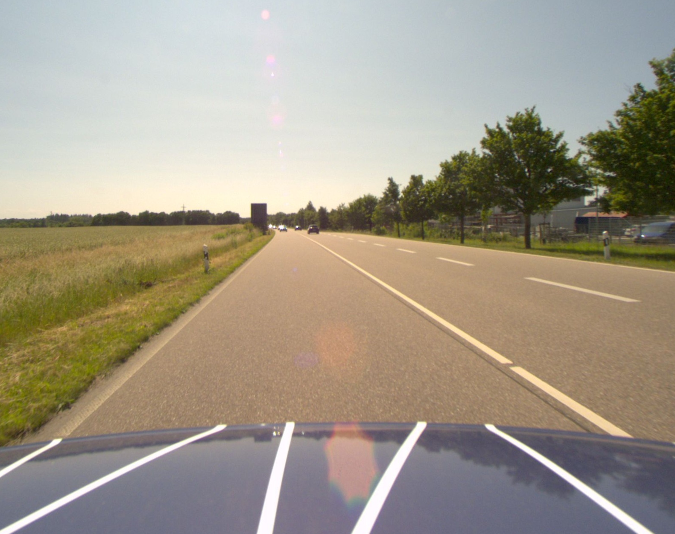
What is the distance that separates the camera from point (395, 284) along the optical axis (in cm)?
1052

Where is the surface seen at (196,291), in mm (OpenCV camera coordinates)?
(-3618, 606, 9538)

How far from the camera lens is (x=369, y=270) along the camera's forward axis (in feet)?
44.0

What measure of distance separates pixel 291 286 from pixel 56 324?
538cm

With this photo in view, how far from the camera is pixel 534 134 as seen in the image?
1024 inches

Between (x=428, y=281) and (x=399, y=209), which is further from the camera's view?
(x=399, y=209)

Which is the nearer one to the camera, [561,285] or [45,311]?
[45,311]

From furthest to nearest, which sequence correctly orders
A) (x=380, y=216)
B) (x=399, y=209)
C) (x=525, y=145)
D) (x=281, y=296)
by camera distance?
(x=380, y=216) > (x=399, y=209) > (x=525, y=145) > (x=281, y=296)

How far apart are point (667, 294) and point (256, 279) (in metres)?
9.68

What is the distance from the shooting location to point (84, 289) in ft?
29.0

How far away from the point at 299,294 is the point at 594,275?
27.1 ft

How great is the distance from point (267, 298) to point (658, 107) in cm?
1739

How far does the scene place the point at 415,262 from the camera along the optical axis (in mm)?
16048

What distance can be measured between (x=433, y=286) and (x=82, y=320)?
795 centimetres

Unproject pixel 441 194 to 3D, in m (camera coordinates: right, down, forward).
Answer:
(8.56, -6.28, 33.98)

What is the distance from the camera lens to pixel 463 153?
35.5 meters

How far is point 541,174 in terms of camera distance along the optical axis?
75.8 ft

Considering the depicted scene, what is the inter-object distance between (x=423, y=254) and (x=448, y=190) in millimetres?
16890

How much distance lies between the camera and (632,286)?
979 centimetres

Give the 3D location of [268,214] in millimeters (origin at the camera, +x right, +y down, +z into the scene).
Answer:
(-12346, -9080, 65678)

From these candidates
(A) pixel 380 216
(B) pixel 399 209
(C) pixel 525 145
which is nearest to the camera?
(C) pixel 525 145

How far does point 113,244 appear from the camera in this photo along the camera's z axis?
23366mm
